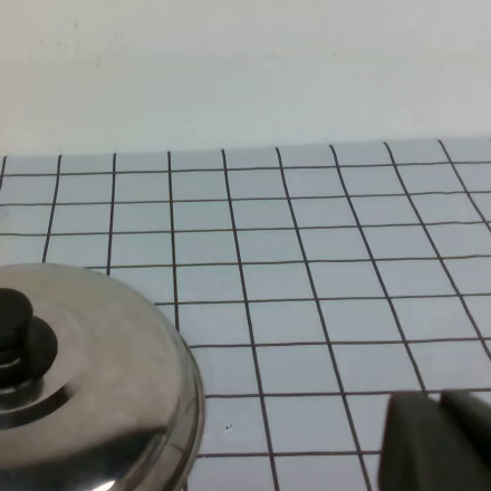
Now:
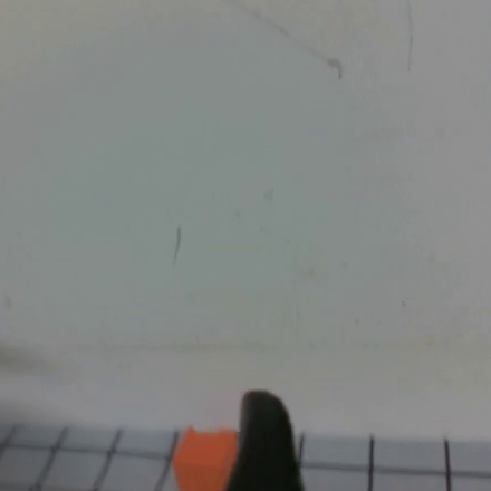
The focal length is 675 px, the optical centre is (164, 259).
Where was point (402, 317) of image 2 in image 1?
[75, 42]
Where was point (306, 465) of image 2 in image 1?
[7, 175]
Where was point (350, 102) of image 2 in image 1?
out of view
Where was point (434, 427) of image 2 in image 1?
[105, 141]
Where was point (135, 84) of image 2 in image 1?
out of view
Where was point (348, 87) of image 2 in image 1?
out of view
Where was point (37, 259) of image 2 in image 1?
out of view
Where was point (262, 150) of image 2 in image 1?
out of view
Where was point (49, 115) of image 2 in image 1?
out of view
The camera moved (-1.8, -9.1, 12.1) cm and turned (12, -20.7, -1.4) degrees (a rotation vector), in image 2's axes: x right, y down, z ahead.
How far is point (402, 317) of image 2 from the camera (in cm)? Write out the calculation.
Same point in image 1: (75, 42)
Lens distortion: small
Without the rotation = (75, 42) rotated by (-12, 20.7, 1.4) degrees = (325, 190)
Parallax in y = 190 - 317 = -127 px
Pixels from centre = 190 - 259 = -69 px
Depth = (focal length · move down - pixels from centre · move ahead) / parallax = (675 · (-9.1) - (-69) · 12.1) / (-127) = (-6142.5 - (-834.9)) / (-127) = -5307.6 / (-127) = 41.8 cm
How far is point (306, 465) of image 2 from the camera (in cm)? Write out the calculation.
Same point in image 1: (7, 175)
Lens distortion: small
Without the rotation = (7, 175) rotated by (-12, 20.7, 1.4) degrees = (255, 318)
Parallax in y = 318 - 465 = -147 px
Pixels from centre = 318 - 259 = 59 px
Depth = (focal length · move down - pixels from centre · move ahead) / parallax = (675 · (-9.1) - 59 · 12.1) / (-147) = (-6142.5 - 713.9) / (-147) = -6856.4 / (-147) = 46.6 cm
